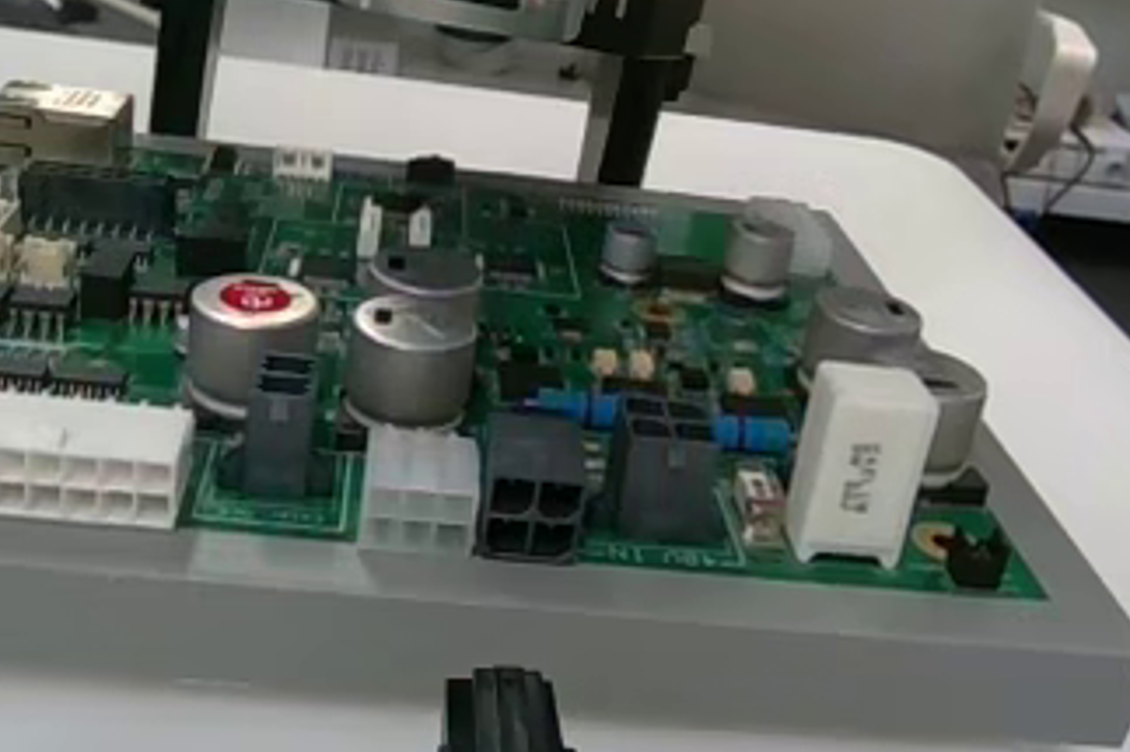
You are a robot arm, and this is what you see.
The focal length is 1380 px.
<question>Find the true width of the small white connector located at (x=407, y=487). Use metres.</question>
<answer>Roughly 0.014 metres.</answer>
